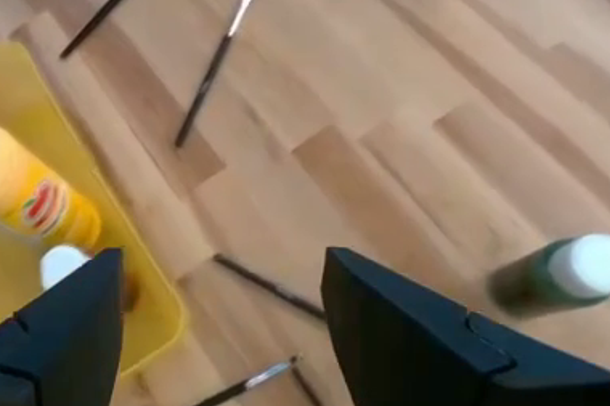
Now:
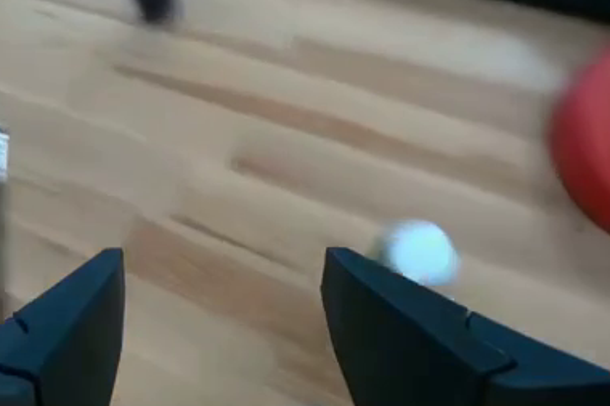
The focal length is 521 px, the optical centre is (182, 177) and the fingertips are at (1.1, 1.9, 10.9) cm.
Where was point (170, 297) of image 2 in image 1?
[322, 198]
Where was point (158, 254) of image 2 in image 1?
[332, 160]
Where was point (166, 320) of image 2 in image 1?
[310, 213]
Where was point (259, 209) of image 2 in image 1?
[440, 170]
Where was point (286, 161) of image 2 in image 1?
[489, 144]
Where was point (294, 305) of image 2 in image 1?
[424, 257]
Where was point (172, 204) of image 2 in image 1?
[366, 129]
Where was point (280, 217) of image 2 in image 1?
[455, 186]
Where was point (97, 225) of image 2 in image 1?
[293, 112]
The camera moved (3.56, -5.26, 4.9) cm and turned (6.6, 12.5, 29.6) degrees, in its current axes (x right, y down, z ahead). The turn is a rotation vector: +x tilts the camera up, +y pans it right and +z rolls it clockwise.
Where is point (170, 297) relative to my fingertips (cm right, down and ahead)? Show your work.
In image 1: (322, 198)
Lens distortion: small
Without the rotation = (322, 198) rotated by (-6.6, -12.5, -29.6) degrees = (218, 213)
Parallax in y = 213 - 297 = -84 px
Pixels from centre = 213 - 177 = 36 px
Depth = (focal length · move down - pixels from centre · move ahead) / parallax = (521 · (-5.26) - 36 · 4.9) / (-84) = (-2740.46 - 176.4) / (-84) = -2916.86 / (-84) = 34.7 cm
Right of the camera = (x - centre x) · depth / focal length = (170 - 182) · 34.7 / 521 = -0.8 cm
Down from the camera = (y - centre y) · depth / focal length = (297 - 177) · 34.7 / 521 = 8.0 cm
From the fingertips = (right, down, depth) - fingertips = (-0.8, 8.0, 34.7) - (1.1, 1.9, 10.9) = (-1.9, 6.1, 23.8) cm
Between the fingers? no
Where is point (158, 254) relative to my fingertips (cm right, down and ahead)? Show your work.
In image 1: (332, 160)
Lens distortion: small
Without the rotation = (332, 160) rotated by (-6.6, -12.5, -29.6) degrees = (207, 176)
Parallax in y = 176 - 254 = -78 px
Pixels from centre = 176 - 177 = -1 px
Depth = (focal length · move down - pixels from centre · move ahead) / parallax = (521 · (-5.26) - (-1) · 4.9) / (-78) = (-2740.46 - (-4.9)) / (-78) = -2735.56 / (-78) = 35.1 cm
Right of the camera = (x - centre x) · depth / focal length = (158 - 182) · 35.1 / 521 = -1.6 cm
Down from the camera = (y - centre y) · depth / focal length = (254 - 177) · 35.1 / 521 = 5.2 cm
From the fingertips = (right, down, depth) - fingertips = (-1.6, 5.2, 35.1) - (1.1, 1.9, 10.9) = (-2.7, 3.3, 24.2) cm
Between the fingers? no
